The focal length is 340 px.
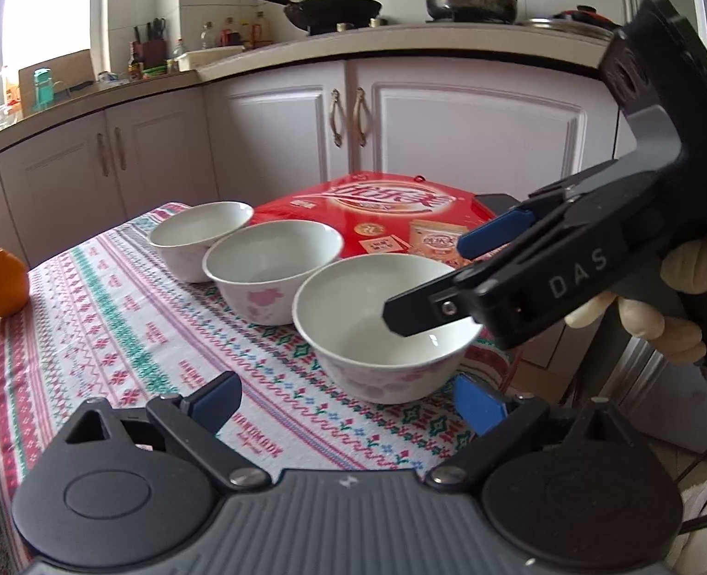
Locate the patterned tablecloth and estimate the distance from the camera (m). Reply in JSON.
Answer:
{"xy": [121, 344], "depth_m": 0.240}

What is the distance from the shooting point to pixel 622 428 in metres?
0.062

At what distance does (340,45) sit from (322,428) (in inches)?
28.88

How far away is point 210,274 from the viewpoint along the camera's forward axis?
23.1cm

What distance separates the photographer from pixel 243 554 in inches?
1.43

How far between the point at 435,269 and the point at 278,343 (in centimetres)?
12.2

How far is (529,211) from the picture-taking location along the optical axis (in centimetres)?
18.9

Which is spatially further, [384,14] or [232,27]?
[232,27]

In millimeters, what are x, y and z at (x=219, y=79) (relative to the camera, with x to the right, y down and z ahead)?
(-433, -679, 908)

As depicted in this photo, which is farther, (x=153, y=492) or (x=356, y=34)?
(x=356, y=34)

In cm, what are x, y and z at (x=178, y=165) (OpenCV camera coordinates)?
(-60.3, -42.3, 102.5)

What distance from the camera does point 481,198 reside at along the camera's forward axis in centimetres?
50.9

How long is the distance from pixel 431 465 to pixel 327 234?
0.194m

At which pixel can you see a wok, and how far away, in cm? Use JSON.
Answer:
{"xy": [329, 9], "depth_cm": 75.0}

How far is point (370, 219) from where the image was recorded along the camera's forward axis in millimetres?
458

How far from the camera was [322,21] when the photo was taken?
0.785 m

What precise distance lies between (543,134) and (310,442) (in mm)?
632

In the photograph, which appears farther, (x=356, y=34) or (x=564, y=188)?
(x=356, y=34)

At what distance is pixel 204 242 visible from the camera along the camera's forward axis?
273 mm

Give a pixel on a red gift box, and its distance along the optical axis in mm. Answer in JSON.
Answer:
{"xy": [389, 214], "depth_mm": 474}
